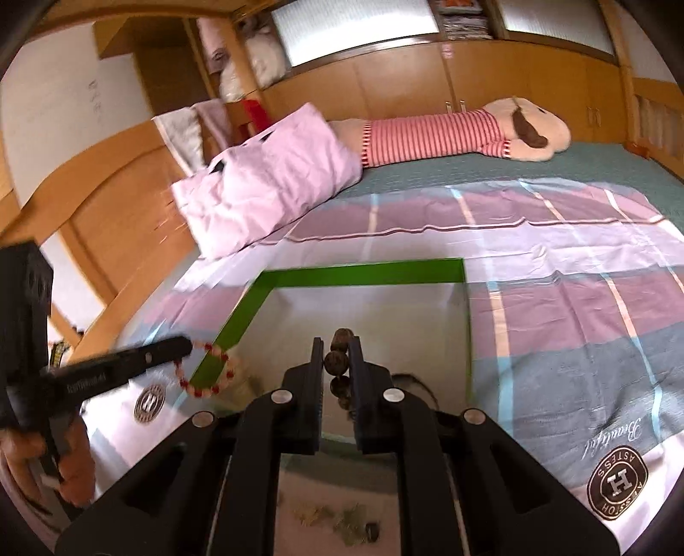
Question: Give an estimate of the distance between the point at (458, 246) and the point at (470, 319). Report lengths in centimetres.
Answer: 23.5 centimeters

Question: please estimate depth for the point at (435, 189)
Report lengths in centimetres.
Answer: 58.5 centimeters

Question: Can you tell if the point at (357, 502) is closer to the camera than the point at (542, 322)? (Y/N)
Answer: Y

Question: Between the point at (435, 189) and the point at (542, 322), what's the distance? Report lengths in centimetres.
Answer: 43.8 centimeters

